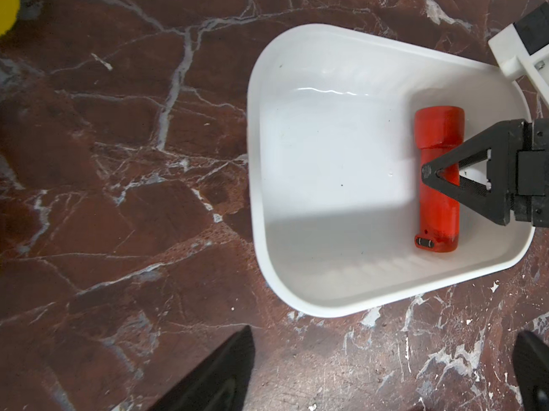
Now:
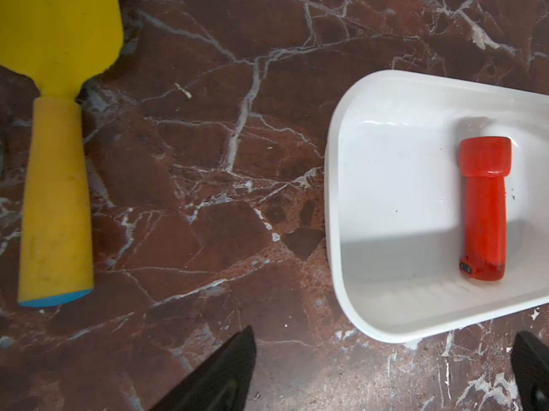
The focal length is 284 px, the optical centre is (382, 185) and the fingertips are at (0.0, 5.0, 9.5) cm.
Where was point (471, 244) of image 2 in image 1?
[426, 217]
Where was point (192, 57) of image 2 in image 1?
[110, 25]
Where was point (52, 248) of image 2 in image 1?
out of view
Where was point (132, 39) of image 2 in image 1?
[35, 2]
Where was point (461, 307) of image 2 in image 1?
[409, 279]
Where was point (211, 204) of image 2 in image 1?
[141, 184]
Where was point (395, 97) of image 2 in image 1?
[334, 59]
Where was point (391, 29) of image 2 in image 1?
[339, 0]
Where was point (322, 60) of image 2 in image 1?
[263, 31]
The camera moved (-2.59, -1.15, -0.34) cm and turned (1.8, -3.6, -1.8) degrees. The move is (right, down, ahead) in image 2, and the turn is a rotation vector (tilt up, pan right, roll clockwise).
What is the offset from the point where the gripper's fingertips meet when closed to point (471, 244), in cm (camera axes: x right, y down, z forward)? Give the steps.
Match in image 1: (426, 217)
Lens distortion: small
Corrected for the turn = (426, 217) rotated by (-1.8, 3.6, 1.8) degrees = (444, 228)
Shift in x = 444 − 471 = -27 px
Pixels from centre = 444 − 382 = 62 px
Depth = (focal length × move right − pixels from centre × move ahead) / shift = (284 × (-2.59) − 62 × (-0.34)) / (-27) = (-735.56 − (-21.08)) / (-27) = -714.48 / (-27) = 26.5 cm
Right of the camera ≈ 8.3 cm
Down from the camera ≈ 5.2 cm
Offset = (right, down, depth) − fingertips = (8.3, 5.2, 26.5) − (0.0, 5.0, 9.5) = (8.3, 0.2, 17.0) cm
Between the fingers? no
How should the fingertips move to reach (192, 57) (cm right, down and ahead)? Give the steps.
Match in image 1: (110, 25)
Lens distortion: small
Corrected for the turn = (110, 25) rotated by (-1.8, 3.6, 1.8) degrees = (151, 37)
Shift in x = 151 − 192 = -41 px
Pixels from centre = 151 − 382 = -231 px
Depth = (focal length × move right − pixels from centre × move ahead) / shift = (284 × (-2.59) − (-231) × (-0.34)) / (-41) = (-735.56 − 78.54) / (-41) = -814.1 / (-41) = 19.9 cm
Right of the camera ≈ -13.4 cm
Down from the camera ≈ -8.4 cm
Offset = (right, down, depth) − fingertips = (-13.4, -8.4, 19.9) − (0.0, 5.0, 9.5) = (-13.4, -13.4, 10.4) cm
Between the fingers? no
